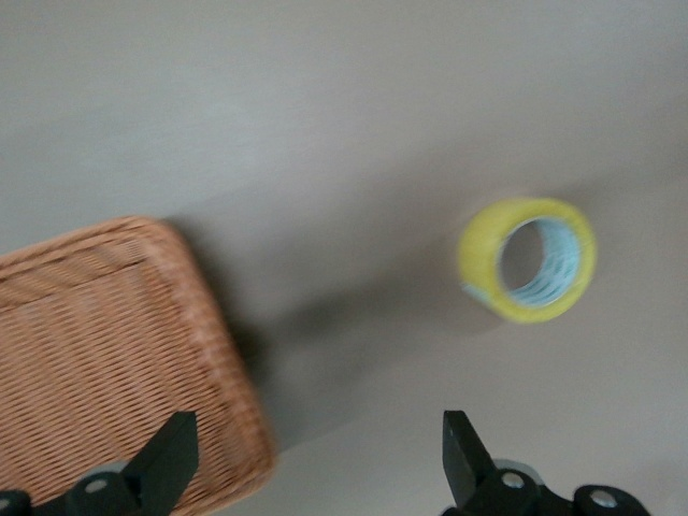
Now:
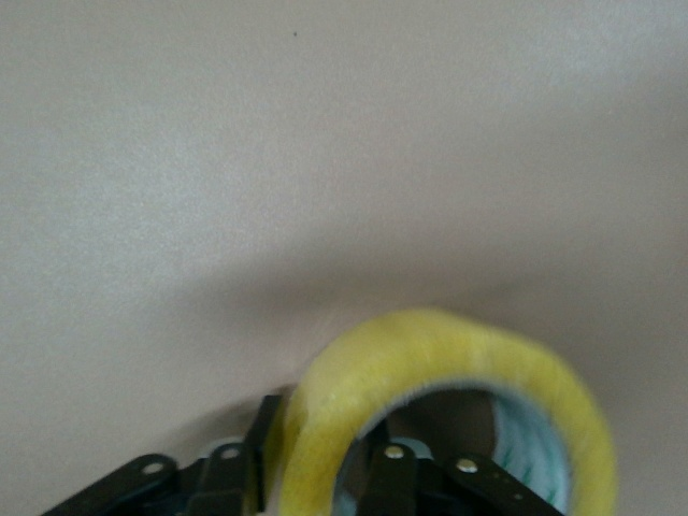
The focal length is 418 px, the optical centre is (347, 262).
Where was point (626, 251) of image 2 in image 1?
[619, 155]
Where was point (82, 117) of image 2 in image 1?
[402, 96]
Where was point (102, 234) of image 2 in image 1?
[407, 145]
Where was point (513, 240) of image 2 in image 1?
[569, 150]
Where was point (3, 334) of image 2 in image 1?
[368, 186]
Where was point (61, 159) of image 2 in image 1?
[393, 114]
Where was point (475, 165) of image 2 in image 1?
[556, 116]
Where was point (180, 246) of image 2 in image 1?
[436, 151]
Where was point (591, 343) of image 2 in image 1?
[600, 197]
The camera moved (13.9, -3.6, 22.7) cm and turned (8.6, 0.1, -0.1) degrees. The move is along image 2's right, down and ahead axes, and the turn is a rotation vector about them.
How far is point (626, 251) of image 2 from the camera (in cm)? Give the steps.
In image 1: (619, 155)
Lens distortion: small
With the camera's turn undone = (619, 155) rotated by (-8.6, -0.1, 0.1) degrees = (611, 220)
Disparity in y = 220 - 251 = -31 px
Pixels from centre = 220 - 262 = -42 px
Depth = (focal length * move down - pixels from centre * move ahead) / disparity = (418 * (-3.6) - (-42) * 22.7) / (-31) = (-1504.8 - (-953.4)) / (-31) = -551.4 / (-31) = 17.8 cm
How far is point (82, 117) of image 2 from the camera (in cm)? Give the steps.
In image 1: (402, 96)
Lens distortion: small
With the camera's turn undone = (402, 96) rotated by (-8.6, -0.1, 0.1) degrees = (399, 165)
Disparity in x = 399 - 82 = 317 px
Pixels from centre = 399 - 347 = 52 px
Depth = (focal length * move right - pixels from centre * move ahead) / disparity = (418 * 13.9 - 52 * 22.7) / 317 = (5810.2 - 1180.4) / 317 = 4629.8 / 317 = 14.6 cm
